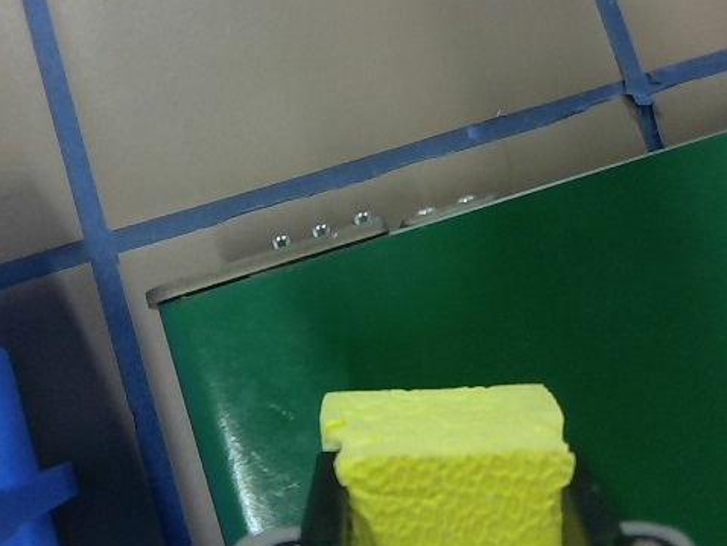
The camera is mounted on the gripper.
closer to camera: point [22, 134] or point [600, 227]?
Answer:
Point [600, 227].
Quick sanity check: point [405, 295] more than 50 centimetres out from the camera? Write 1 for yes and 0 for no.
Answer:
0
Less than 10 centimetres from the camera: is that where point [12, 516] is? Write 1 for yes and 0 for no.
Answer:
0
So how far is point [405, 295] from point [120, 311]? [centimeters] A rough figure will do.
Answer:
13 centimetres.
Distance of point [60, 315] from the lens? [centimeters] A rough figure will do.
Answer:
29 centimetres.
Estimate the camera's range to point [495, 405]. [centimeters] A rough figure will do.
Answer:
16 centimetres.
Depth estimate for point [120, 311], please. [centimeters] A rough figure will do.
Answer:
29 centimetres.
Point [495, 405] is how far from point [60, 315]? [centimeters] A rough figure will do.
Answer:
20 centimetres.
